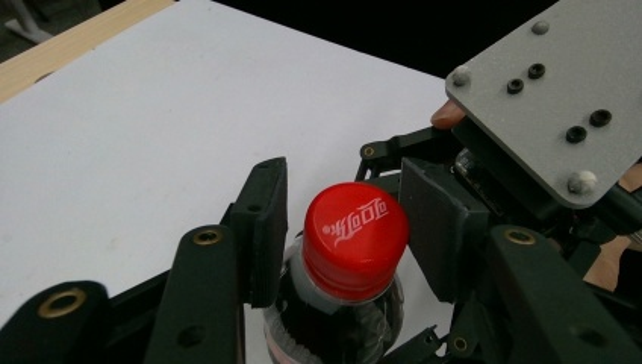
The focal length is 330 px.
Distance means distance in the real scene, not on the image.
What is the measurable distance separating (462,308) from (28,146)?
39.9 centimetres

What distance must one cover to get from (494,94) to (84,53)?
20.20 inches

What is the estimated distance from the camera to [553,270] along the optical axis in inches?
2.43

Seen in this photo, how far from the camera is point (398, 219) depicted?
0.343 ft

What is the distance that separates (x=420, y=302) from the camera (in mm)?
277

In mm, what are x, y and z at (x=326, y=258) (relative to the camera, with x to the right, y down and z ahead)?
(2, 23, 99)

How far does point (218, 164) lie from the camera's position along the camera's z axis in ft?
1.098

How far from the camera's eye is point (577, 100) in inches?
3.68

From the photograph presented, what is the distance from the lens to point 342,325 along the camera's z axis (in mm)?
120

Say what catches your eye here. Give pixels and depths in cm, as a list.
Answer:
- red cap (353, 235): 10.2 cm

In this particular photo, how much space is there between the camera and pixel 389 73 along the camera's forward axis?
46.6 cm

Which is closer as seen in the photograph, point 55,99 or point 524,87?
point 524,87

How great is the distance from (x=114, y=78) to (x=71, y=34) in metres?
0.143

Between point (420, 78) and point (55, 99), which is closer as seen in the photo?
point (55, 99)

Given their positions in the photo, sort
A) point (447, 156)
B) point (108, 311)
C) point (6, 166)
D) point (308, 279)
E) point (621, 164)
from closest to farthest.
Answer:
point (108, 311), point (621, 164), point (308, 279), point (447, 156), point (6, 166)

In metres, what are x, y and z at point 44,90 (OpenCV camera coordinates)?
(-0.308, -0.102, 0.363)

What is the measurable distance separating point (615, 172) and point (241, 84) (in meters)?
0.390

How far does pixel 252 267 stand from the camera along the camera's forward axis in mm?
81
